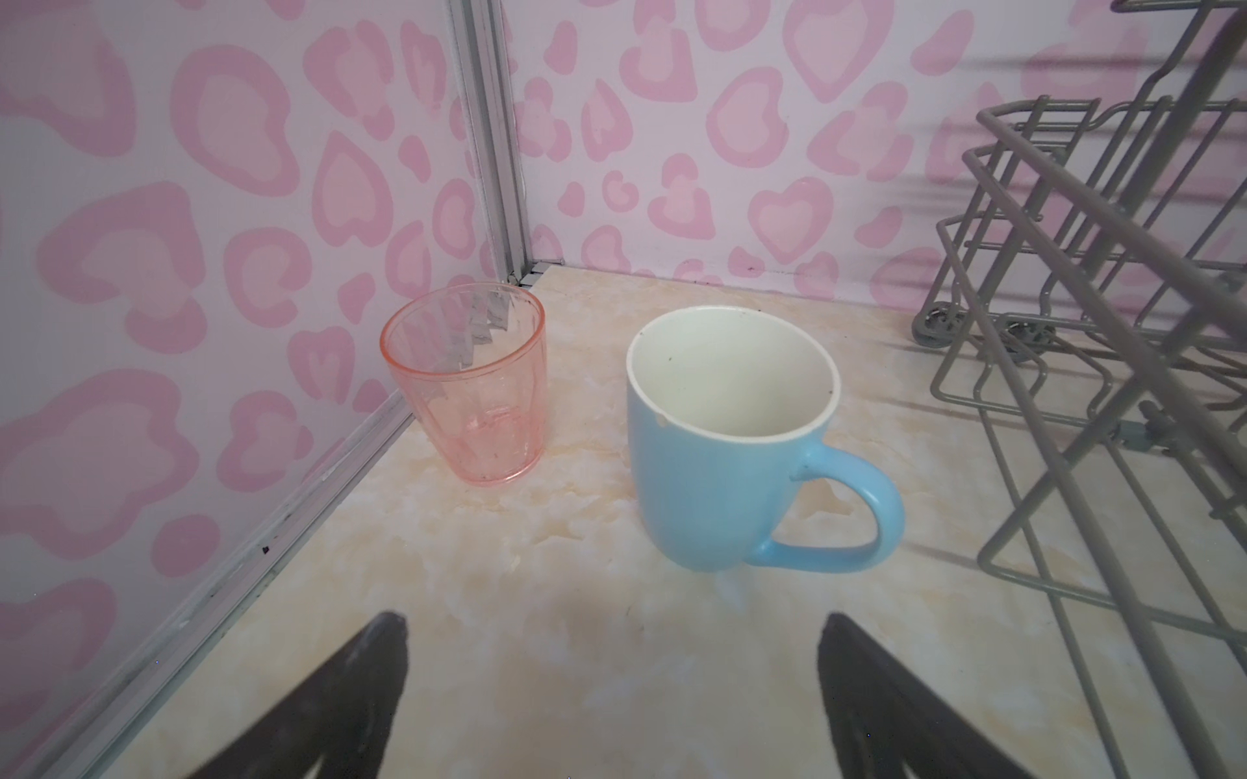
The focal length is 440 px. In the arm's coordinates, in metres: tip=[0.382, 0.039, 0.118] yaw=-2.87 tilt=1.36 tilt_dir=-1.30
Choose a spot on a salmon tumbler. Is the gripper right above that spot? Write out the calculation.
Salmon tumbler: pixel (469, 385)
Spot straight below the gripper: below the image
Error right in the image ≈ -0.061 m
Error up in the image ≈ 0.118 m
Image right, in the arm's axes = (cos(yaw), sin(yaw)) = (cos(-2.87), sin(-2.87)) = (-0.963, -0.268)
Image up, in the arm's axes = (-sin(yaw), cos(yaw)) = (0.268, -0.963)
Move = error right × image right + error up × image up = -0.061 × (-0.963, -0.268) + 0.118 × (0.268, -0.963) = (0.090, -0.097) m
New position = tip + move = (0.382, 0.039) + (0.090, -0.097) = (0.472, -0.058) m
Length of the move = √(0.090² + (-0.097)²) = 0.132 m
Lined up (within 0.02 m)? 0.132 ≥ 0.02, so no
